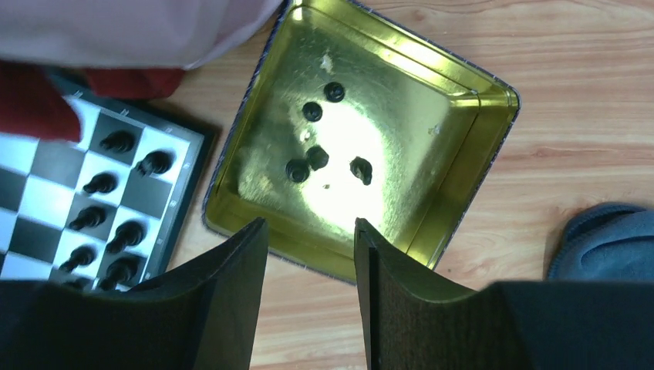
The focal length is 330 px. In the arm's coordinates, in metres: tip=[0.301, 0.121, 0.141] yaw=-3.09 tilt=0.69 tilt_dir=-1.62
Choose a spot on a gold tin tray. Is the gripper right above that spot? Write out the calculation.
Gold tin tray: pixel (423, 116)
Going straight down, the gripper lands at: (303, 181)
Offset right in the picture ≈ 0.097 m
Offset up in the picture ≈ 0.052 m
Picture right, in the arm's axes = (cos(yaw), sin(yaw)) = (cos(-3.09), sin(-3.09)) = (-0.999, -0.052)
Picture up, in the arm's axes = (-sin(yaw), cos(yaw)) = (0.052, -0.999)
Move = offset right · picture right + offset up · picture up = 0.097 · (-0.999, -0.052) + 0.052 · (0.052, -0.999) = (-0.094, -0.057) m
Target = tip + move = (0.301, 0.121) + (-0.094, -0.057) = (0.207, 0.064) m
Distance to move = √((-0.094)² + (-0.057)²) = 0.110 m
Lined up (within 0.02 m)? 0.110 ≥ 0.02, so no
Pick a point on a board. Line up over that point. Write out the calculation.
Board: pixel (48, 169)
Going straight down, the gripper lands at: (303, 181)
Offset right in the picture ≈ -0.183 m
Offset up in the picture ≈ 0.013 m
Picture right, in the arm's axes = (cos(yaw), sin(yaw)) = (cos(-3.09), sin(-3.09)) = (-0.999, -0.052)
Picture up, in the arm's axes = (-sin(yaw), cos(yaw)) = (0.052, -0.999)
Move = offset right · picture right + offset up · picture up = -0.183 · (-0.999, -0.052) + 0.013 · (0.052, -0.999) = (0.183, -0.003) m
Target = tip + move = (0.301, 0.121) + (0.183, -0.003) = (0.484, 0.118) m
Distance to move = √(0.183² + (-0.003)²) = 0.183 m
Lined up to begin with (within 0.02 m)? 0.183 ≥ 0.02, so no
